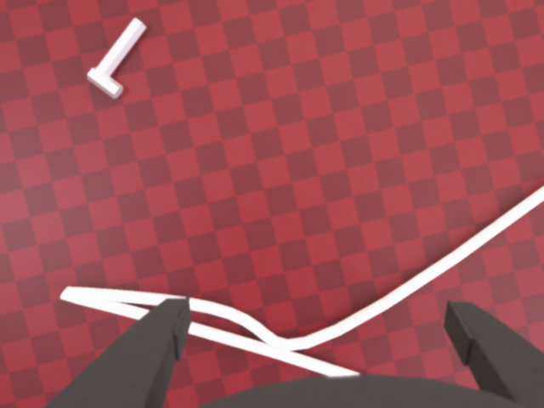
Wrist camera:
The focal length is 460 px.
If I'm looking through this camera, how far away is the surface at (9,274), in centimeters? 21.9 centimeters
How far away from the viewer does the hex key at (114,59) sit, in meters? 0.215 meters
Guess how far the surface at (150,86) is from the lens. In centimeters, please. 22.2 centimeters
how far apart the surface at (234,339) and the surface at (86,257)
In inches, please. 3.2 inches
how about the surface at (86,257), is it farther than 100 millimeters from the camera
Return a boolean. true
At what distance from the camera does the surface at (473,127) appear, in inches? 9.0 inches
